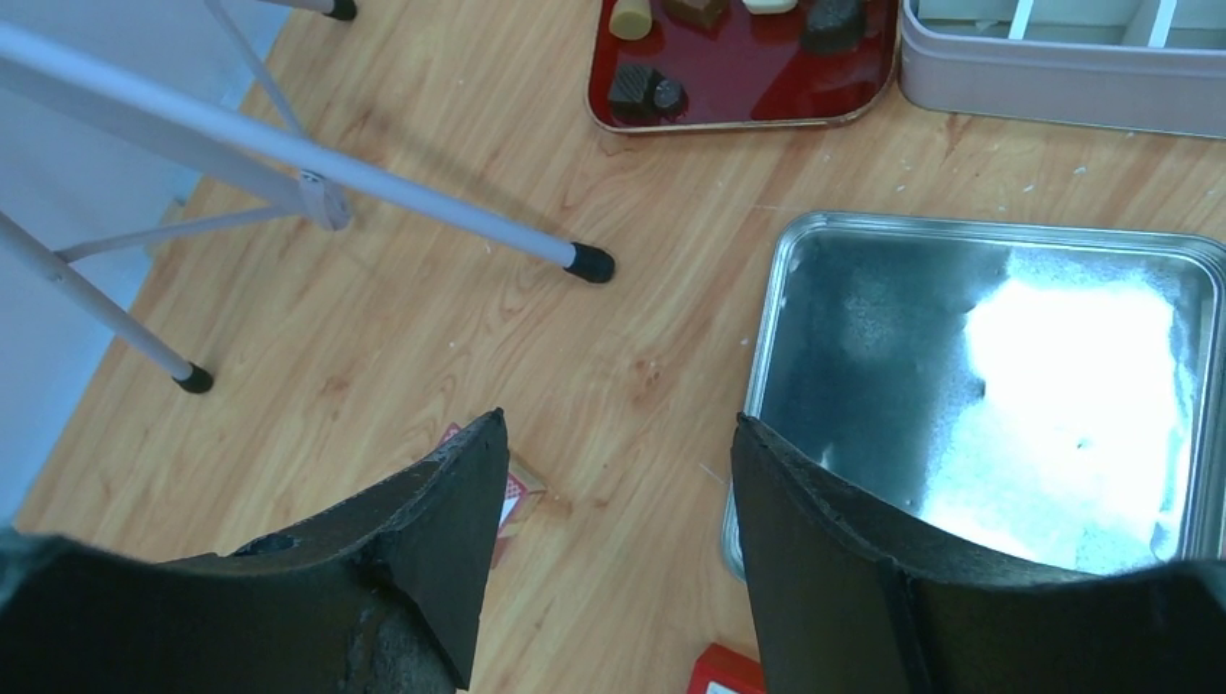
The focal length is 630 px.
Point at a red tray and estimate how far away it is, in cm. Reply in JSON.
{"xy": [759, 86], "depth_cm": 33.8}
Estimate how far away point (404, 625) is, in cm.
7.7
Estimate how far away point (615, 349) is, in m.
0.35
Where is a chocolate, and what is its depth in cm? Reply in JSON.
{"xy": [836, 35], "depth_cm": 31.9}
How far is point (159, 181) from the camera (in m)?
0.51
